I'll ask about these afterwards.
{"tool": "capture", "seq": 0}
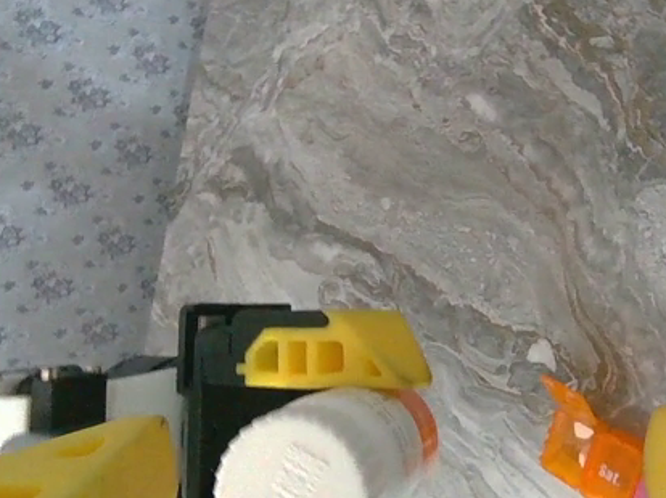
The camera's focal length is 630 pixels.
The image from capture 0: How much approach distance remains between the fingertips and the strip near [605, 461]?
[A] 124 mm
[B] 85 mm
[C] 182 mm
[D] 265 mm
C

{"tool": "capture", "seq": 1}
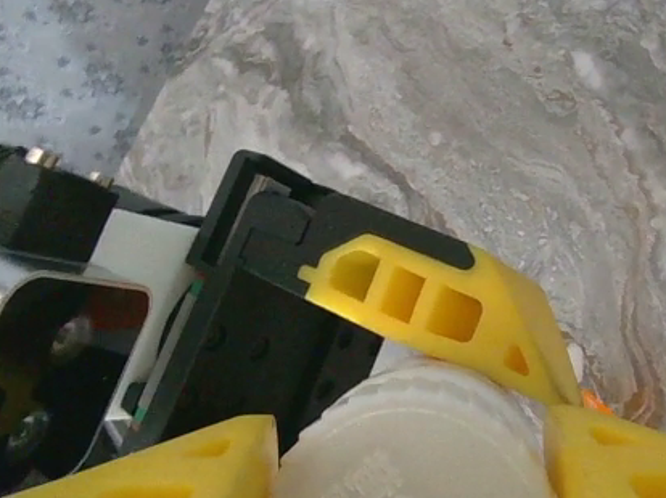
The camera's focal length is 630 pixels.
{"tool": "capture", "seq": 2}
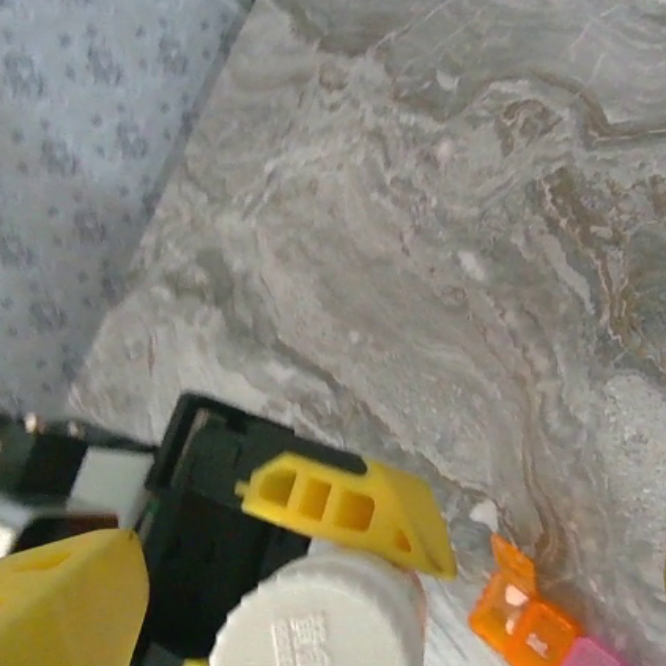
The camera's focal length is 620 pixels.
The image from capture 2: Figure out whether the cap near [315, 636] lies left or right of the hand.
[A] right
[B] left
B

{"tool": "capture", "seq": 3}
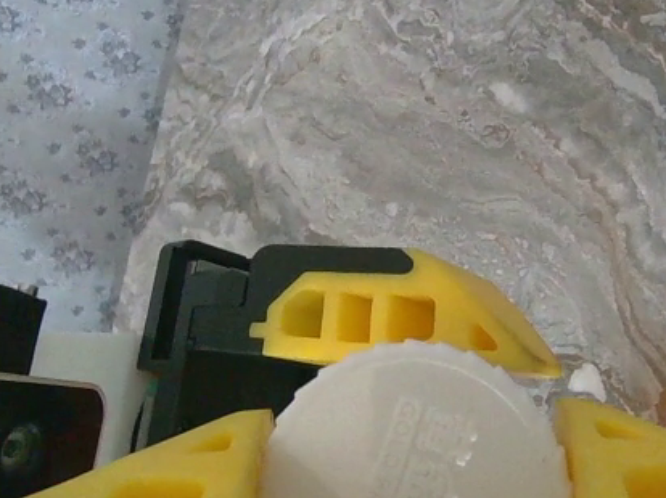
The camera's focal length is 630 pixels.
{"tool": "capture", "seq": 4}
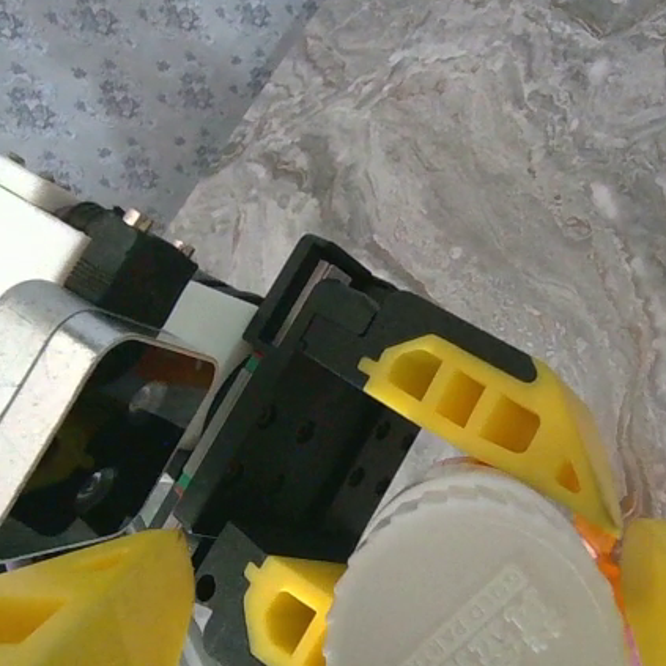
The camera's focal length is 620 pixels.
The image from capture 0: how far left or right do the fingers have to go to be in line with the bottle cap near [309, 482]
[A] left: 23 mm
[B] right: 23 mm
A

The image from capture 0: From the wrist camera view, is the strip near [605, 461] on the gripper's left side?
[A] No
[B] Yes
A

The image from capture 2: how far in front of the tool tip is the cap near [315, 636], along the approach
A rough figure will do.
12 mm

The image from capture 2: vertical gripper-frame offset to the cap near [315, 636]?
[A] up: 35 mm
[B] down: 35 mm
B

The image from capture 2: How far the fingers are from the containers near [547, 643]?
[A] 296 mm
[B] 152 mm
A

